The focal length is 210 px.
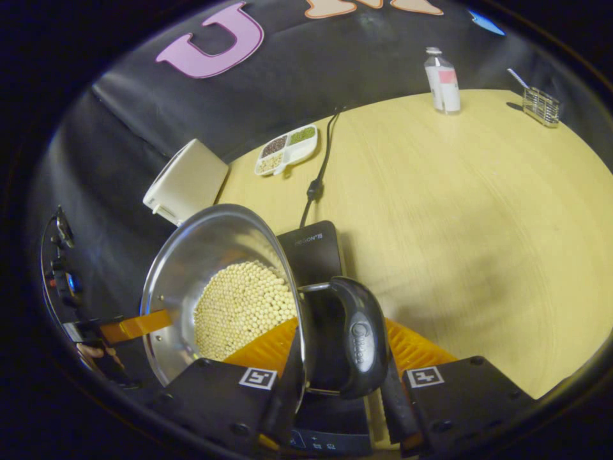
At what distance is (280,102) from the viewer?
0.479 meters

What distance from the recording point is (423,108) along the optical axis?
34.7 centimetres

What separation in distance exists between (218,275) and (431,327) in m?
0.265

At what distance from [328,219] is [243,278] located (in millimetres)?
151

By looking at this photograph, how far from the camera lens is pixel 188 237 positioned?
0.788ft

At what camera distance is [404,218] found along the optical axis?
0.784ft

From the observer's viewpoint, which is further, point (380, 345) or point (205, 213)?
point (205, 213)

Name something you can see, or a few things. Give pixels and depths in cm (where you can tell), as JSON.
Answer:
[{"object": "wire basket", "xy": [540, 103]}, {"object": "white toaster", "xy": [187, 182], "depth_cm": 43.5}, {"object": "small bottle", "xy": [442, 82]}, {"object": "round wooden table", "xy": [477, 211], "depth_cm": 18.8}, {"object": "steel pot", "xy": [203, 246], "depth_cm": 24.7}, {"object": "black induction cooktop", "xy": [311, 246], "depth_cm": 22.5}]

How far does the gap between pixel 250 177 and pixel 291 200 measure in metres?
0.196

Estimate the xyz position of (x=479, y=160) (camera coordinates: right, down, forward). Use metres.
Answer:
(0.257, -0.126, 0.216)

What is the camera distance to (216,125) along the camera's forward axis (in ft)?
1.731

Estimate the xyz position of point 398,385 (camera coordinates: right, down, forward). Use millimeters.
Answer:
(35, 75, 56)

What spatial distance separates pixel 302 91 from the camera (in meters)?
0.444

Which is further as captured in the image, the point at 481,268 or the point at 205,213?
the point at 205,213

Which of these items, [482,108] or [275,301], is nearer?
[275,301]

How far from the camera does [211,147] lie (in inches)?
23.89

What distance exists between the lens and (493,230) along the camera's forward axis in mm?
166

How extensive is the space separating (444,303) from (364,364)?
5.41 inches
